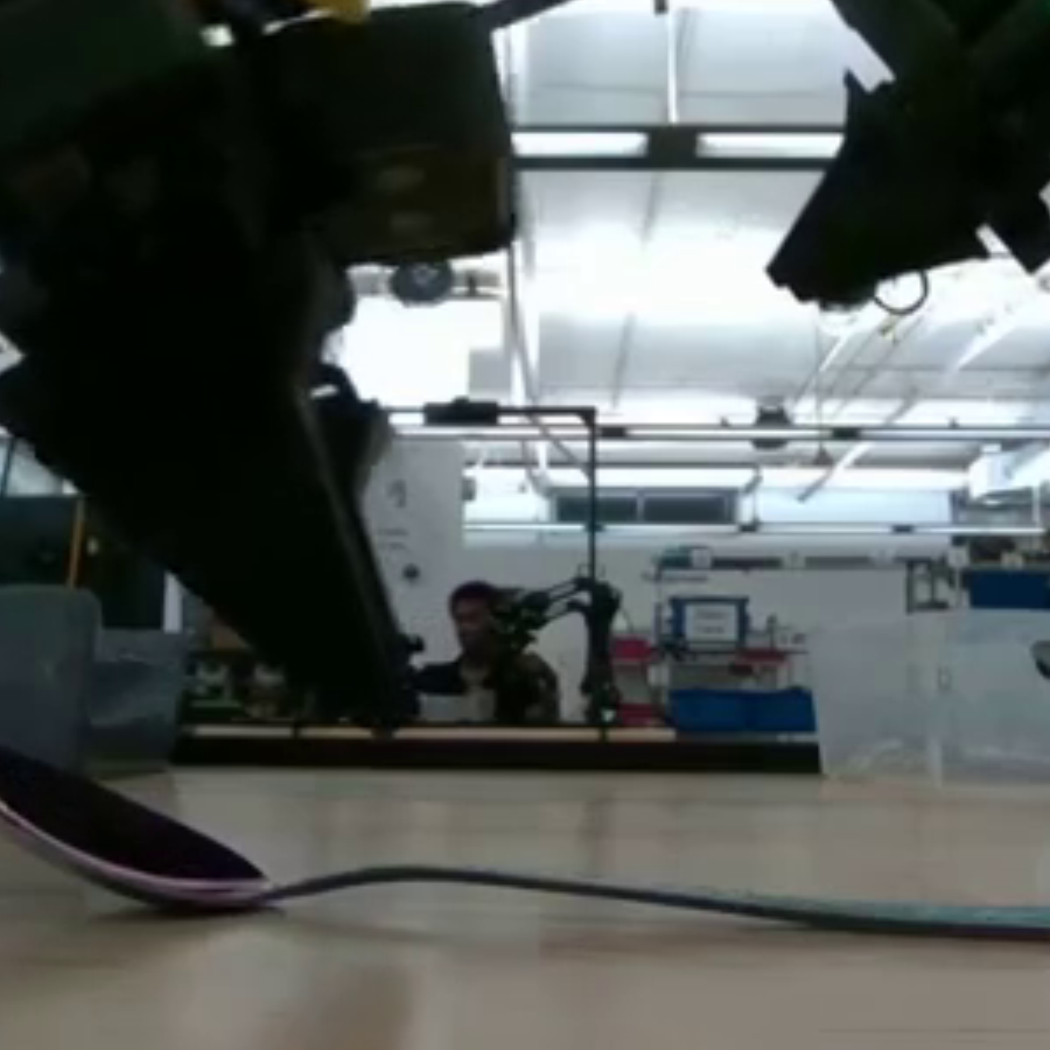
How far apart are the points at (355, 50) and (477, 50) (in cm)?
2.4
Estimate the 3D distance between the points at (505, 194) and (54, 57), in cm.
11.5
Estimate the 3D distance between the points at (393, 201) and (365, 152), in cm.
1.9
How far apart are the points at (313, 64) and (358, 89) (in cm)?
1.0
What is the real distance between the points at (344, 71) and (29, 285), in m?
0.07
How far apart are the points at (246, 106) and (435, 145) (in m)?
0.07
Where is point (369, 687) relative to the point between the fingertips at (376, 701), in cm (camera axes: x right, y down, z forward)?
0.2, -0.5, -2.5
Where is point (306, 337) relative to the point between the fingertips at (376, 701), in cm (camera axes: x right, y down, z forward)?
-0.9, -6.6, -2.4
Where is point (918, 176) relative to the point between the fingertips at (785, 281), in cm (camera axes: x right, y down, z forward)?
3.4, -2.1, -6.3
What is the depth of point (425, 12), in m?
0.23
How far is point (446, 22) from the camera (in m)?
0.23
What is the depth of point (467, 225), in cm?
25.7
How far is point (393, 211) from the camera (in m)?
0.25
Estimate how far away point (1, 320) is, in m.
0.21
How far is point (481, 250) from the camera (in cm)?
26.4
